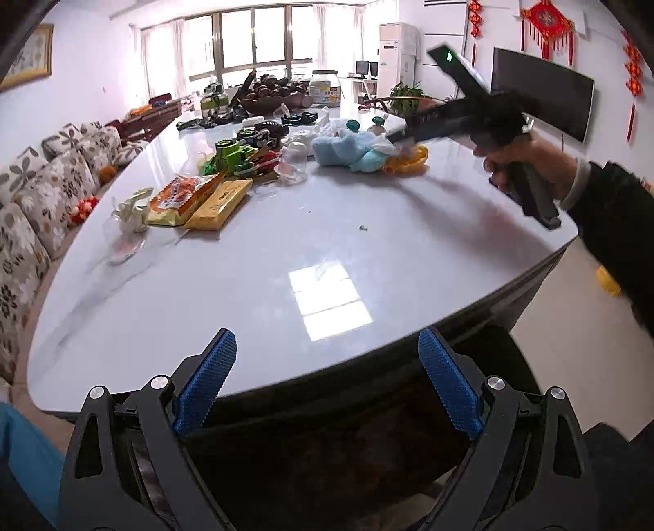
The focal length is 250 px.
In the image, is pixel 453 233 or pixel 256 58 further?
pixel 256 58

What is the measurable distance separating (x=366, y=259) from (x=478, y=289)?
0.101 m

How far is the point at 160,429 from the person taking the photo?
0.156ft

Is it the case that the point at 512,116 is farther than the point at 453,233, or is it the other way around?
the point at 453,233

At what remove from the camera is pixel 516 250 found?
22.3cm

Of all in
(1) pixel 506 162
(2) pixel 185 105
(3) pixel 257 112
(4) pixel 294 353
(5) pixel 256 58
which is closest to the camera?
(4) pixel 294 353

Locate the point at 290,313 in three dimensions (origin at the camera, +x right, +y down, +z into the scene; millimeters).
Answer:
(-25, 31, 170)

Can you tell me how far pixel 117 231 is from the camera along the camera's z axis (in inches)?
9.90

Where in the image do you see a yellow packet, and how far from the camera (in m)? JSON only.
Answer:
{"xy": [220, 204], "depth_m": 0.248}

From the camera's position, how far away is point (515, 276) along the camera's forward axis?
0.195m

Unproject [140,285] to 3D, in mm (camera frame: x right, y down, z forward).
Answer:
(-170, 15, 185)

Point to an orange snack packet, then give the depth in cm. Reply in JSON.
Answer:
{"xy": [184, 196], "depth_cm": 25.6}

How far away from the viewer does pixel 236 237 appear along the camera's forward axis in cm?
23.2

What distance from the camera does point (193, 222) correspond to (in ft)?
0.780

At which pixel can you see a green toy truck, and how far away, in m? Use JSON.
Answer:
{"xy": [232, 153], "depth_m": 0.311}

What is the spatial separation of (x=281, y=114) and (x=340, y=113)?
20.1 cm

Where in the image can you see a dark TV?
(543, 97)

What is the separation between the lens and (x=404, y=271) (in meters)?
0.200

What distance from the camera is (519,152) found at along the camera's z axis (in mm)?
178

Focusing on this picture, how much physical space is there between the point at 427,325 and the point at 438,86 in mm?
3695

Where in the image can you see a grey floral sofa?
(24, 213)

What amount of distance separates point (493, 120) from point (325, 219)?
8.01 inches
